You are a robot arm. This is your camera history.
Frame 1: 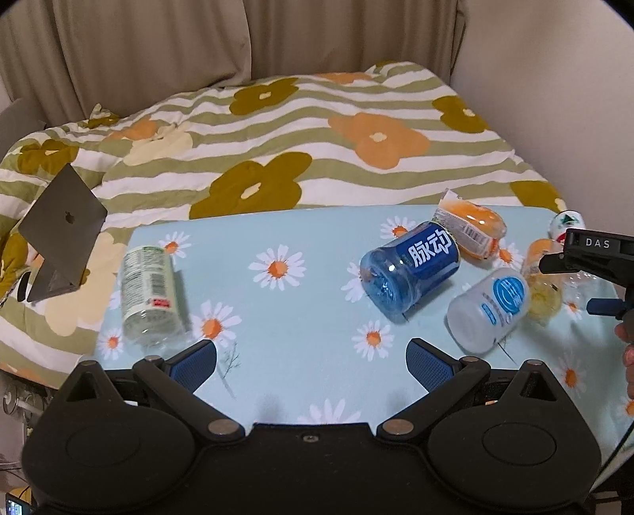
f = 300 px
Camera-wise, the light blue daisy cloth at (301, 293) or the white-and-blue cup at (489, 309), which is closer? white-and-blue cup
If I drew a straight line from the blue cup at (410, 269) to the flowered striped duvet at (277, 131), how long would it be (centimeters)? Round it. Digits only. 68
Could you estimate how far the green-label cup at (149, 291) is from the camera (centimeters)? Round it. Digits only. 24
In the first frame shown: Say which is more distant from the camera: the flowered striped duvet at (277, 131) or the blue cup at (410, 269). flowered striped duvet
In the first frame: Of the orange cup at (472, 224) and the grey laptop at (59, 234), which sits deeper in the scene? grey laptop
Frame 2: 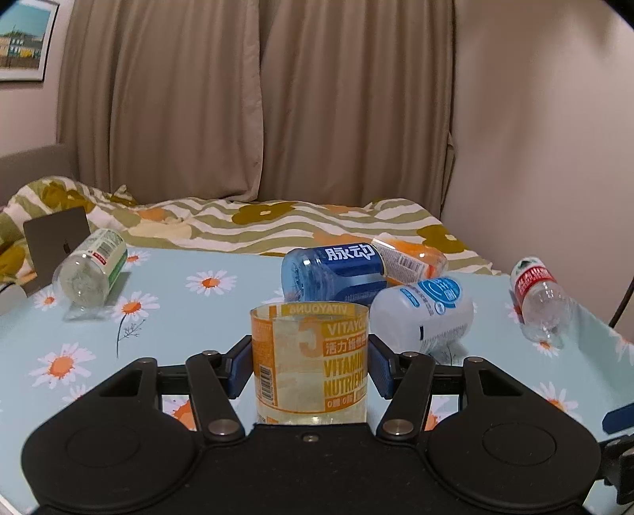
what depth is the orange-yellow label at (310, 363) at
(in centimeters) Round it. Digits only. 12
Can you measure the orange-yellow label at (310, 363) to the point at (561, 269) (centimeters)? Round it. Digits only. 94
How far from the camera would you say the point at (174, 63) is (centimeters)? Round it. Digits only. 110
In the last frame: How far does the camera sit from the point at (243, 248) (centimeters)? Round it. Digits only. 86
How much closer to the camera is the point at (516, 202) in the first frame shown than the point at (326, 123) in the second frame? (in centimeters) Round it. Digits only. 85
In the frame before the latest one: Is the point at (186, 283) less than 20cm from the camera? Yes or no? No
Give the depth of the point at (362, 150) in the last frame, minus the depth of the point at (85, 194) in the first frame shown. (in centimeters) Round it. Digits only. 82
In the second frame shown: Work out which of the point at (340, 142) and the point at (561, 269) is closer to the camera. point at (561, 269)
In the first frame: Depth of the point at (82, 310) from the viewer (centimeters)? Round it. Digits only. 51
